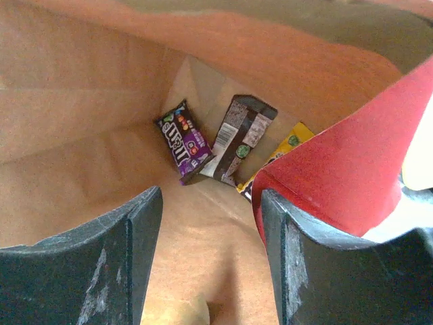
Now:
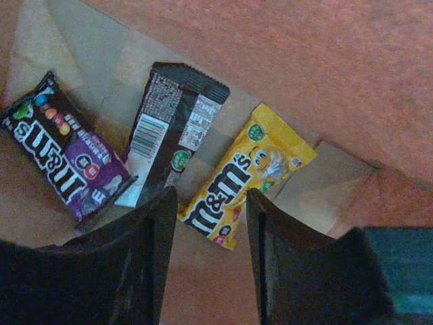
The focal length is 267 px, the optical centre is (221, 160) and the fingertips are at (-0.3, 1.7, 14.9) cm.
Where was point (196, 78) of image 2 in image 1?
[257, 104]
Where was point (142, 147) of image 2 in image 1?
[221, 141]
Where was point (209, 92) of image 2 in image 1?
[264, 112]
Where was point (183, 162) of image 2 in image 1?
[244, 152]
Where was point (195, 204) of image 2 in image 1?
[248, 183]
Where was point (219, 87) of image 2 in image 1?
[271, 109]
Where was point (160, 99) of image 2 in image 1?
[234, 115]
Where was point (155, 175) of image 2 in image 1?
[226, 157]
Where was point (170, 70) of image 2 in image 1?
[242, 98]
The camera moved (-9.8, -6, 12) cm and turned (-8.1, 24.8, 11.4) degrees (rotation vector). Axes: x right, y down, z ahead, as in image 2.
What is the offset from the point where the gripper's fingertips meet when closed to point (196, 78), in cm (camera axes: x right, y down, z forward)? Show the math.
Same point in image 1: (257, 104)
Lens distortion: small
With the camera's turn undone = (257, 104) rotated by (8.1, -24.8, -11.4) degrees = (121, 65)
Disparity in x = 121 − 196 = -75 px
Pixels from centre = 121 − 221 = -100 px
Depth = (focal length × move right − pixels from centre × move ahead) ÷ disparity = (267 × (-9.8) − (-100) × 12) ÷ (-75) = (-2616.6 − (-1200)) ÷ (-75) = -1416.6 ÷ (-75) = 18.9 cm
Right of the camera = (x − centre x) × depth ÷ focal length = (196 − 221) × 18.9 ÷ 267 = -1.8 cm
Down from the camera = (y − centre y) × depth ÷ focal length = (78 − 160) × 18.9 ÷ 267 = -5.8 cm
From the fingertips = (right, down, depth) − fingertips = (-1.8, -5.8, 18.9) − (-0.3, 1.7, 14.9) = (-1.5, -7.5, 4.0) cm
Is that point where the fingertips would close? no
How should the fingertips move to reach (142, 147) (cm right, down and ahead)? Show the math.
Same point in image 1: (221, 141)
Lens distortion: small
With the camera's turn undone = (221, 141) rotated by (8.1, -24.8, -11.4) degrees = (88, 111)
Disparity in x = 88 − 142 = -54 px
Pixels from centre = 88 − 221 = -133 px
Depth = (focal length × move right − pixels from centre × move ahead) ÷ disparity = (267 × (-9.8) − (-133) × 12) ÷ (-54) = (-2616.6 − (-1596)) ÷ (-54) = -1020.6 ÷ (-54) = 18.9 cm
Right of the camera = (x − centre x) × depth ÷ focal length = (142 − 221) × 18.9 ÷ 267 = -5.6 cm
Down from the camera = (y − centre y) × depth ÷ focal length = (147 − 160) × 18.9 ÷ 267 = -0.9 cm
From the fingertips = (right, down, depth) − fingertips = (-5.6, -0.9, 18.9) − (-0.3, 1.7, 14.9) = (-5.3, -2.6, 4.0) cm
Is that point where the fingertips would close? no
